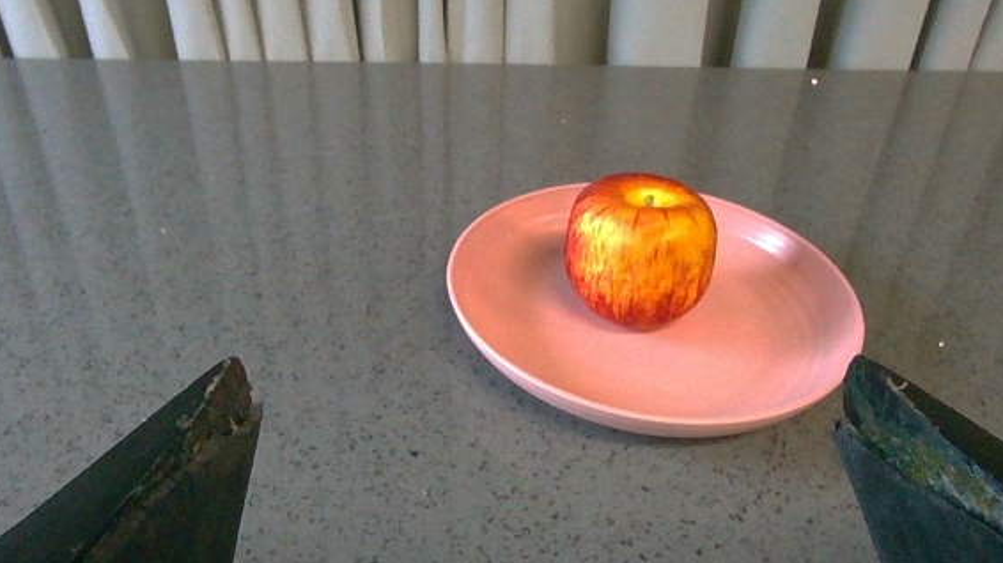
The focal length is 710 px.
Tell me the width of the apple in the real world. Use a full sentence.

To fit around the apple, the fingers should spread 6.8 cm.

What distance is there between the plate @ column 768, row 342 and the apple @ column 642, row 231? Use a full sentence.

The real-world distance between the plate @ column 768, row 342 and the apple @ column 642, row 231 is approximately 8.7 cm.

